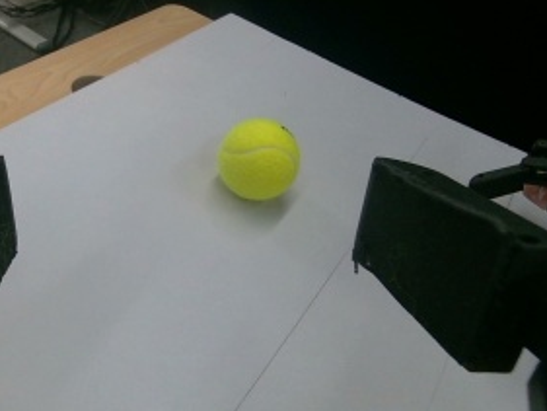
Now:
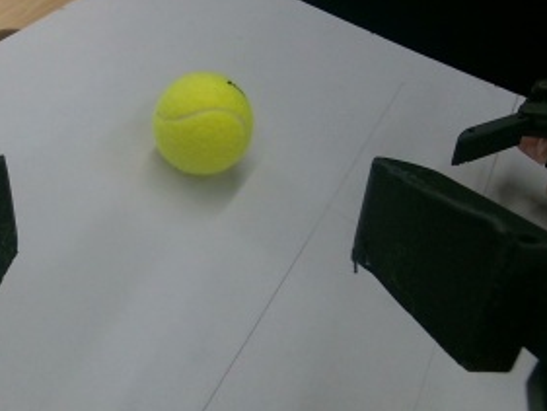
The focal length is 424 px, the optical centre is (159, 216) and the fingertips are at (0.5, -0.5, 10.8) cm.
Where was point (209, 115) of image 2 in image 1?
[267, 151]
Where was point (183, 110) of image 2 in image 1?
[246, 146]
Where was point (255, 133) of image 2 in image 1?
[301, 170]
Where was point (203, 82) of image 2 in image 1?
[263, 125]
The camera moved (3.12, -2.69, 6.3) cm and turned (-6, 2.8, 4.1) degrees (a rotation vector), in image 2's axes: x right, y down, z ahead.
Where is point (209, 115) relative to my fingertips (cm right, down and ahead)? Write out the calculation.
Match in image 1: (267, 151)
Lens distortion: small
Without the rotation = (267, 151) rotated by (6, -2.8, -4.1) degrees = (241, 99)
Parallax in x = 241 - 209 = 32 px
Pixels from centre = 241 - 159 = 82 px
Depth = (focal length × move right - pixels from centre × move ahead) / parallax = (424 × 3.12 - 82 × 6.3) / 32 = (1322.88 - 516.6) / 32 = 806.28 / 32 = 25.2 cm
Right of the camera = (x - centre x) × depth / focal length = (209 - 159) × 25.2 / 424 = 3.0 cm
Down from the camera = (y - centre y) × depth / focal length = (115 - 216) × 25.2 / 424 = -6.0 cm
From the fingertips = (right, down, depth) - fingertips = (3.0, -6.0, 25.2) - (0.5, -0.5, 10.8) = (2.5, -5.5, 14.4) cm
Between the fingers? no
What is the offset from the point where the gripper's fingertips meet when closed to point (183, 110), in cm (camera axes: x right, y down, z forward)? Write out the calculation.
Match in image 1: (246, 146)
Lens distortion: small
Without the rotation = (246, 146) rotated by (6, -2.8, -4.1) degrees = (220, 95)
Parallax in x = 220 - 183 = 37 px
Pixels from centre = 220 - 159 = 61 px
Depth = (focal length × move right - pixels from centre × move ahead) / parallax = (424 × 3.12 - 61 × 6.3) / 37 = (1322.88 - 384.3) / 37 = 938.58 / 37 = 25.4 cm
Right of the camera = (x - centre x) × depth / focal length = (183 - 159) × 25.4 / 424 = 1.4 cm
Down from the camera = (y - centre y) × depth / focal length = (110 - 216) × 25.4 / 424 = -6.3 cm
From the fingertips = (right, down, depth) - fingertips = (1.4, -6.3, 25.4) - (0.5, -0.5, 10.8) = (0.9, -5.8, 14.6) cm
Between the fingers? no
